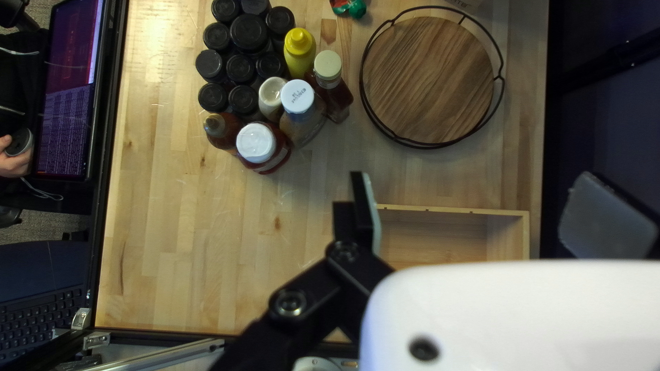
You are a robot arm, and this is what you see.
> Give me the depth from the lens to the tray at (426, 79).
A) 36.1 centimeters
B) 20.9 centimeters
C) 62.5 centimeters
C) 62.5 centimeters
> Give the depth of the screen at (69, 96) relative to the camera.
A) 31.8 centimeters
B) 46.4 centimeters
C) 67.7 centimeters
C) 67.7 centimeters
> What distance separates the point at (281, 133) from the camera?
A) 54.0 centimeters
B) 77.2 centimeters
A) 54.0 centimeters
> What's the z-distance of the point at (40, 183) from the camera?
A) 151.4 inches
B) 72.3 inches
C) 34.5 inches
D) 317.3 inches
C) 34.5 inches
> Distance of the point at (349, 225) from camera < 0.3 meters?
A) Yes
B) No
A) Yes
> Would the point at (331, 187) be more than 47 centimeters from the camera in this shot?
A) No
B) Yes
B) Yes
